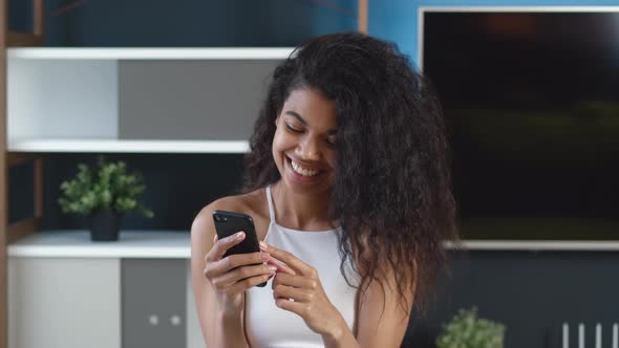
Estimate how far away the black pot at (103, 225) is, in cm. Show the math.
Edge pixels: (89, 225), (120, 225)
True size ≈ 9.5 cm
Apparent size = 120 - 89 = 31 px
Focal length ≈ 990 px
Distance = focal length * true size / apparent size = 990 * 9.5 / 31 = 303.4 cm
